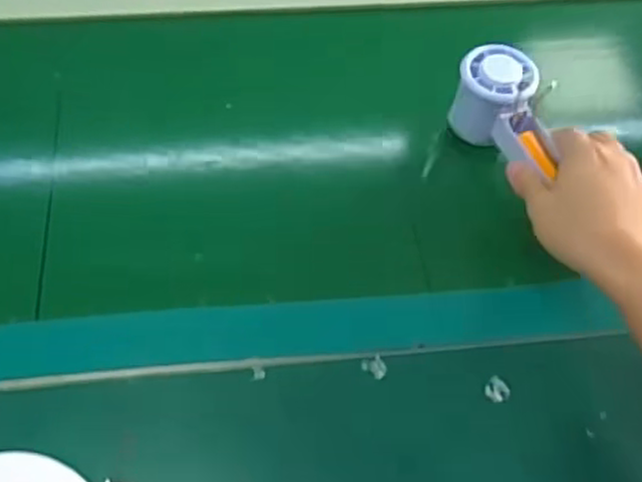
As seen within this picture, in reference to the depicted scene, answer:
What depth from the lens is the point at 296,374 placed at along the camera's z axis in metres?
0.47

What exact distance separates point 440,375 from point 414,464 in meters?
0.06

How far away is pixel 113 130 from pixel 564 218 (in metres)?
1.27

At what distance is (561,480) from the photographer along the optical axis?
1.486 feet

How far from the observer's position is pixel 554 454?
45.6 centimetres

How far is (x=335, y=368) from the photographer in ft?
1.55

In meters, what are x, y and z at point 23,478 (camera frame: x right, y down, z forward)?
(-0.169, 0.134, 0.394)

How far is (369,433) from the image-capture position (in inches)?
18.42

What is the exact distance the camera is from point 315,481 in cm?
46.2

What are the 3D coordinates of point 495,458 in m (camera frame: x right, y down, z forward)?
(0.112, 0.140, 0.461)

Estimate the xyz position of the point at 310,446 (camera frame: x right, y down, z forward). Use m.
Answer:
(-0.008, 0.134, 0.465)

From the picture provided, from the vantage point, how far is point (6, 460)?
1.306ft

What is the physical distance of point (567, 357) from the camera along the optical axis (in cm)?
46.0

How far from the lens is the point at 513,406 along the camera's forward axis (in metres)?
0.46
